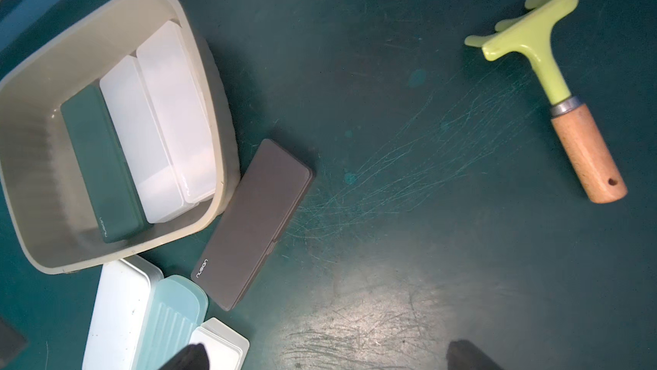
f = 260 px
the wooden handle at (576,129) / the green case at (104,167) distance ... 520 millimetres.
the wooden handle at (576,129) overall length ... 79 millimetres.
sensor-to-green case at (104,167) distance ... 345 millimetres.
